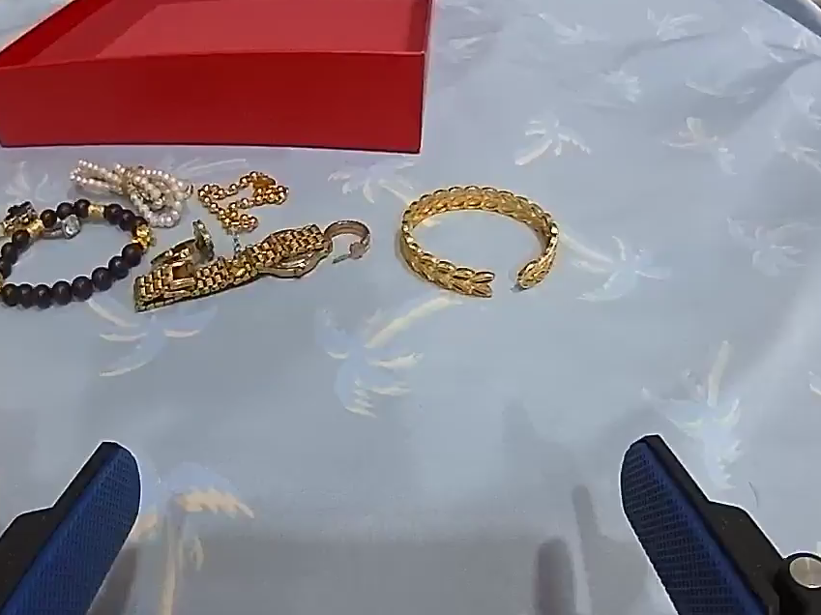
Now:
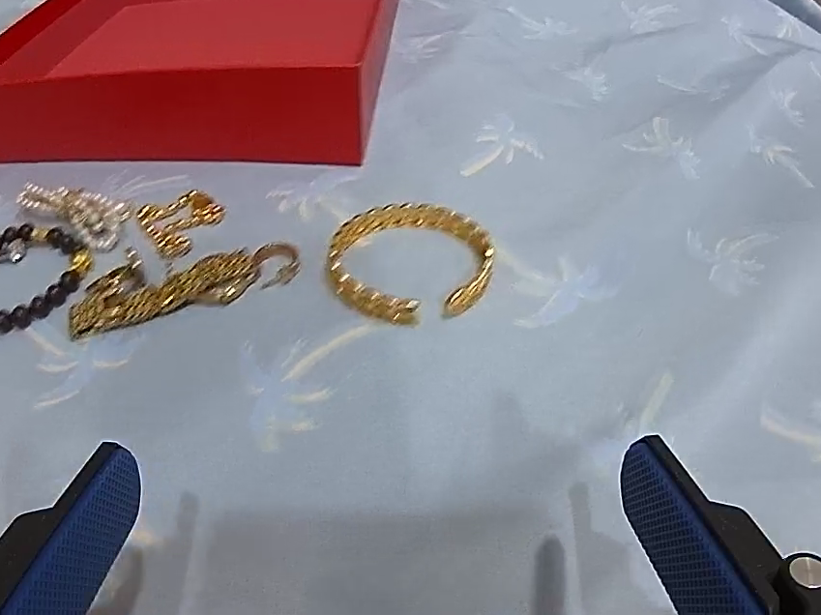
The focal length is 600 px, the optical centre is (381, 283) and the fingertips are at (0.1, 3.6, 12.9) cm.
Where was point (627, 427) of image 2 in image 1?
[697, 390]
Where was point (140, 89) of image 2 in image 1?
[201, 70]
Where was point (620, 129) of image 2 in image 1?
[657, 127]
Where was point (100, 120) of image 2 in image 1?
[156, 101]
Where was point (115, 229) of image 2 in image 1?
[177, 206]
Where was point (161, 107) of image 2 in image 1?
[221, 90]
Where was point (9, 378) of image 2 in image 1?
[70, 348]
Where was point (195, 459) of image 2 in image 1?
[280, 424]
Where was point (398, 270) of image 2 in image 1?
[470, 246]
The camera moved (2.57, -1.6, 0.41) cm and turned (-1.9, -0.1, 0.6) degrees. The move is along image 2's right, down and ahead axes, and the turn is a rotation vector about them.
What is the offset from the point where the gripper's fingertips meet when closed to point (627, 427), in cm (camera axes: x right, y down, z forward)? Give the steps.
In image 1: (697, 390)
Lens distortion: too large to triangulate
Depth by eye: about 16.7 cm
Right of the camera: about 7.4 cm
Down from the camera: about 4.4 cm
Offset = (right, down, depth) - fingertips = (7.4, 4.4, 16.7) - (0.1, 3.6, 12.9) = (7.3, 0.8, 3.8) cm
Between the fingers? no
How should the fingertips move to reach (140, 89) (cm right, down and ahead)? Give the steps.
In image 1: (201, 70)
Lens distortion: too large to triangulate
Depth by eye: about 24.3 cm
Right of the camera: about -10.8 cm
Down from the camera: about -8.7 cm
Offset = (right, down, depth) - fingertips = (-10.8, -8.7, 24.3) - (0.1, 3.6, 12.9) = (-10.9, -12.3, 11.4) cm
Between the fingers? no
